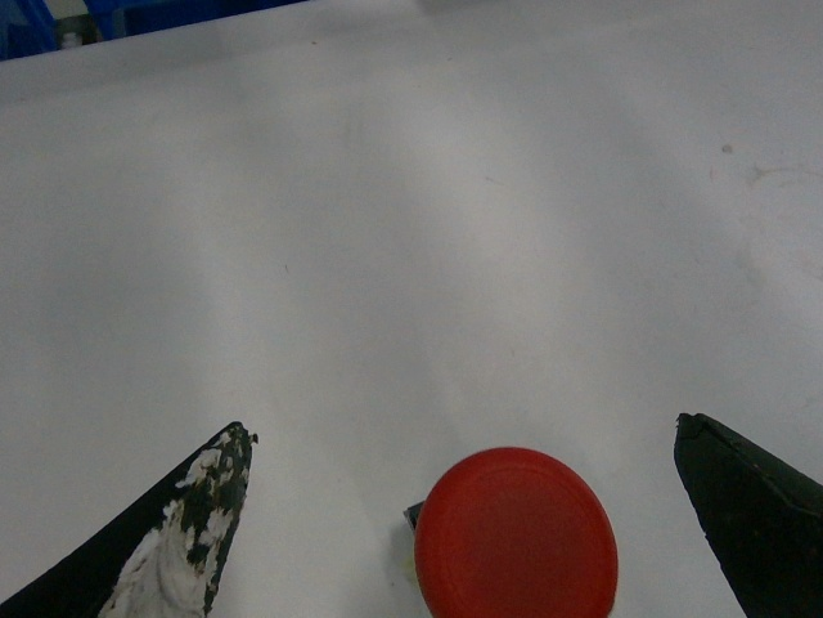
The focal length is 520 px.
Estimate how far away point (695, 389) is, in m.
0.186
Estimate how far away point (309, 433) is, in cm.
17.1
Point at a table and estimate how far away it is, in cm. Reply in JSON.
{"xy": [412, 232], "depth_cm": 21.0}
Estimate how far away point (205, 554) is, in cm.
8.2
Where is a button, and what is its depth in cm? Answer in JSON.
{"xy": [515, 536], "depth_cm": 9.3}
